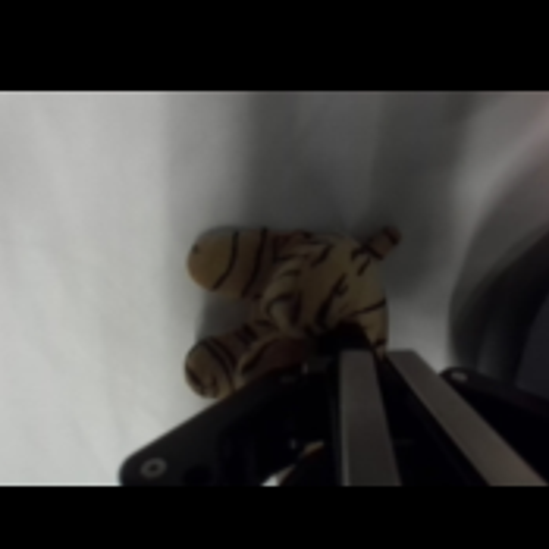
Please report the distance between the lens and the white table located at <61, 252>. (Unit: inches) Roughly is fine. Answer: 8 in.
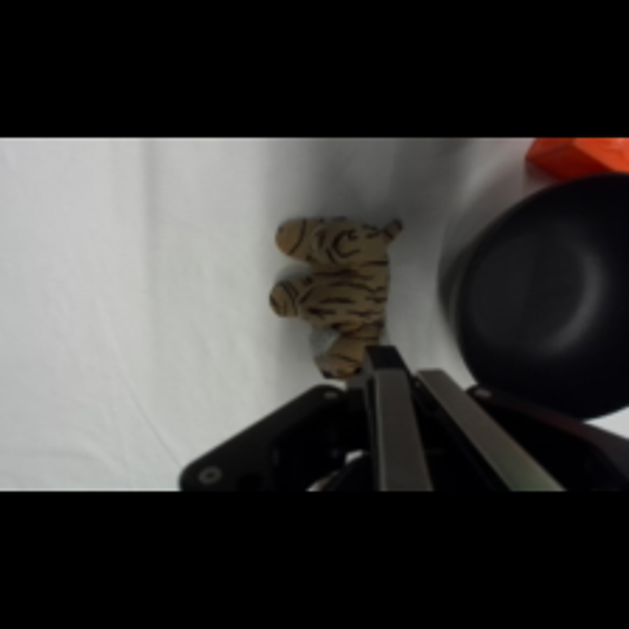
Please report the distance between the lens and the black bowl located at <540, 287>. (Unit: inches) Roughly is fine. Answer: 12 in.
